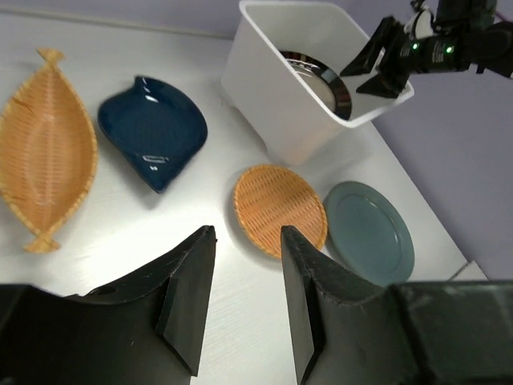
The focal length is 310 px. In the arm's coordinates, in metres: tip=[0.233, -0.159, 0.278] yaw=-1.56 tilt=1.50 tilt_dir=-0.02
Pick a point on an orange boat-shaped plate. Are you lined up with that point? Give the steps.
Orange boat-shaped plate: pixel (49, 147)
Going straight down, the gripper lands at: (144, 334)
Offset right in the image ≈ -0.163 m
Offset up in the image ≈ 0.206 m
Image right, in the arm's axes = (cos(yaw), sin(yaw)) = (cos(-1.56), sin(-1.56)) = (0.011, -1.000)
Image up, in the arm's axes = (-sin(yaw), cos(yaw)) = (1.000, 0.011)
Move = offset right × image right + offset up × image up = -0.163 × (0.011, -1.000) + 0.206 × (1.000, 0.011) = (0.204, 0.165) m
New position = tip + move = (0.233, -0.159) + (0.204, 0.165) = (0.437, 0.006) m
Distance to move = √(0.204² + 0.165²) = 0.262 m
Lined up (within 0.02 m)? 0.262 ≥ 0.02, so no
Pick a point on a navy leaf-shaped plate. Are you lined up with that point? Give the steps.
Navy leaf-shaped plate: pixel (152, 122)
Going straight down, the gripper lands at: (144, 334)
Offset right in the image ≈ -0.051 m (measured in the arm's xy plane; from this camera angle, the point appears right of the landing spot)
Offset up in the image ≈ 0.295 m
Image right, in the arm's axes = (cos(yaw), sin(yaw)) = (cos(-1.56), sin(-1.56)) = (0.011, -1.000)
Image up, in the arm's axes = (-sin(yaw), cos(yaw)) = (1.000, 0.011)
Move = offset right × image right + offset up × image up = -0.051 × (0.011, -1.000) + 0.295 × (1.000, 0.011) = (0.294, 0.054) m
New position = tip + move = (0.233, -0.159) + (0.294, 0.054) = (0.527, -0.105) m
Distance to move = √(0.294² + 0.054²) = 0.299 m
Lined up (within 0.02 m)? 0.299 ≥ 0.02, so no
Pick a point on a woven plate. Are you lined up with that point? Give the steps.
Woven plate: pixel (273, 198)
Going straight down, the gripper lands at: (144, 334)
Offset right in the image ≈ 0.167 m
Offset up in the image ≈ 0.229 m
Image right, in the arm's axes = (cos(yaw), sin(yaw)) = (cos(-1.56), sin(-1.56)) = (0.011, -1.000)
Image up, in the arm's axes = (-sin(yaw), cos(yaw)) = (1.000, 0.011)
Move = offset right × image right + offset up × image up = 0.167 × (0.011, -1.000) + 0.229 × (1.000, 0.011) = (0.231, -0.164) m
New position = tip + move = (0.233, -0.159) + (0.231, -0.164) = (0.464, -0.323) m
Distance to move = √(0.231² + (-0.164)²) = 0.283 m
Lined up (within 0.02 m)? 0.283 ≥ 0.02, so no
